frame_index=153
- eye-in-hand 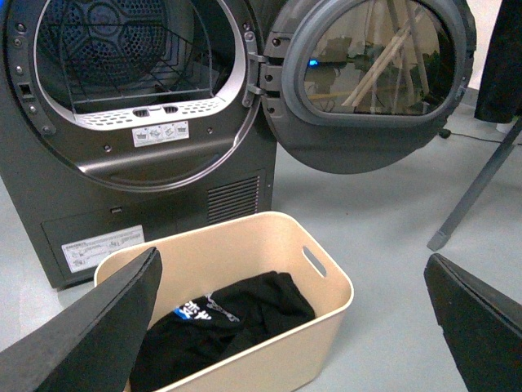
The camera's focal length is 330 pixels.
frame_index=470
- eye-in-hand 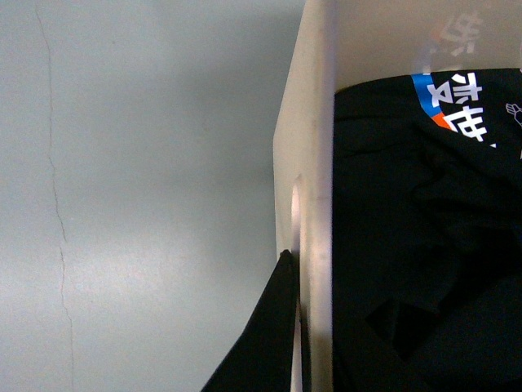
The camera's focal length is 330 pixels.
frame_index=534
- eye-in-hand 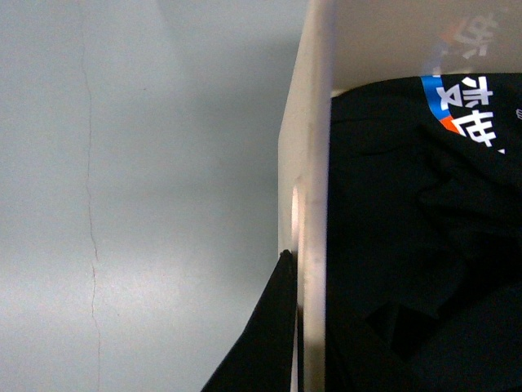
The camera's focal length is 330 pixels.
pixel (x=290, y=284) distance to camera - 8.0 cm.
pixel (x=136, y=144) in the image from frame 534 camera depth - 32.9 cm.
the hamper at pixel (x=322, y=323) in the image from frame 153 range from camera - 43.8 cm.
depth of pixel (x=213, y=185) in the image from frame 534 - 32.8 cm.
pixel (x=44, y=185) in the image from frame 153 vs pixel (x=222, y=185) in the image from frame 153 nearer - Pixel (x=44, y=185) in the image from frame 153.
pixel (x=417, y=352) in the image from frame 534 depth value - 23.0 cm.
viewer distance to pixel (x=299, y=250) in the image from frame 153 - 64.7 cm.
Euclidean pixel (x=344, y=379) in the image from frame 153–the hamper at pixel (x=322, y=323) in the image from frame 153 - 20.1 cm.
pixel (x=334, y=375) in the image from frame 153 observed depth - 56.8 cm.
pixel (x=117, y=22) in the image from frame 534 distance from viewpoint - 34.0 cm.
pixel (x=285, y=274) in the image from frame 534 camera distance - 8.4 cm.
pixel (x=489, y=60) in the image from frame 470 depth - 23.0 cm.
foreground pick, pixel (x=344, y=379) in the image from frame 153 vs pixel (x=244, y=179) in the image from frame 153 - Pixel (x=344, y=379) in the image from frame 153.
